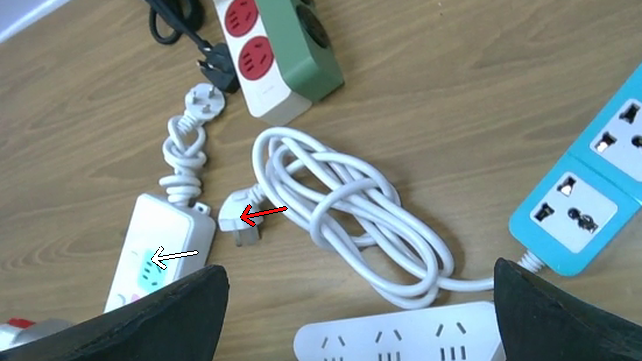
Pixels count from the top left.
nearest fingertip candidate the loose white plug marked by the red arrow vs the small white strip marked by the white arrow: The loose white plug.
